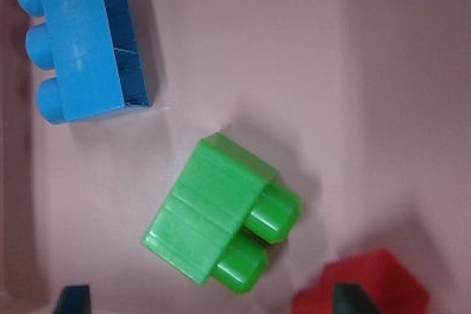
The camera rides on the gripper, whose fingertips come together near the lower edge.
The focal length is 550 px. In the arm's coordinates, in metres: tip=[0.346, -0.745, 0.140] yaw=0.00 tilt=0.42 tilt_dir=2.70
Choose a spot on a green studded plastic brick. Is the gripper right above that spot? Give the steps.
Green studded plastic brick: pixel (226, 199)
Where the gripper would land: (281, 242)
Offset right in the image ≈ -0.024 m
Offset up in the image ≈ 0.021 m
Image right, in the arm's axes = (cos(yaw), sin(yaw)) = (cos(0.00), sin(0.00)) = (1.000, 0.000)
Image up, in the arm's axes = (-sin(yaw), cos(yaw)) = (0.000, 1.000)
Move = offset right · image right + offset up · image up = -0.024 · (1.000, 0.000) + 0.021 · (0.000, 1.000) = (-0.024, 0.021) m
Target = tip + move = (0.346, -0.745) + (-0.024, 0.021) = (0.322, -0.724) m
Distance to move = √((-0.024)² + 0.021²) = 0.032 m
Lined up (within 0.02 m)? 0.032 ≥ 0.02, so no
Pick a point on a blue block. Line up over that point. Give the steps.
Blue block: pixel (86, 38)
Where the gripper would land: (281, 242)
Offset right in the image ≈ -0.096 m
Offset up in the image ≈ 0.104 m
Image right, in the arm's axes = (cos(yaw), sin(yaw)) = (cos(0.00), sin(0.00)) = (1.000, 0.000)
Image up, in the arm's axes = (-sin(yaw), cos(yaw)) = (0.000, 1.000)
Move = offset right · image right + offset up · image up = -0.096 · (1.000, 0.000) + 0.104 · (0.000, 1.000) = (-0.096, 0.104) m
Target = tip + move = (0.346, -0.745) + (-0.096, 0.104) = (0.250, -0.641) m
Distance to move = √((-0.096)² + 0.104²) = 0.142 m
Lined up already (within 0.02 m)? 0.142 ≥ 0.02, so no
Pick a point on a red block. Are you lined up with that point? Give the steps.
Red block: pixel (389, 284)
Where the gripper would land: (281, 242)
Offset right in the image ≈ 0.047 m
Offset up in the image ≈ -0.013 m
Image right, in the arm's axes = (cos(yaw), sin(yaw)) = (cos(0.00), sin(0.00)) = (1.000, 0.000)
Image up, in the arm's axes = (-sin(yaw), cos(yaw)) = (0.000, 1.000)
Move = offset right · image right + offset up · image up = 0.047 · (1.000, 0.000) + (-0.013) · (0.000, 1.000) = (0.047, -0.013) m
Target = tip + move = (0.346, -0.745) + (0.047, -0.013) = (0.393, -0.758) m
Distance to move = √(0.047² + (-0.013)²) = 0.049 m
Lined up (within 0.02 m)? 0.049 ≥ 0.02, so no
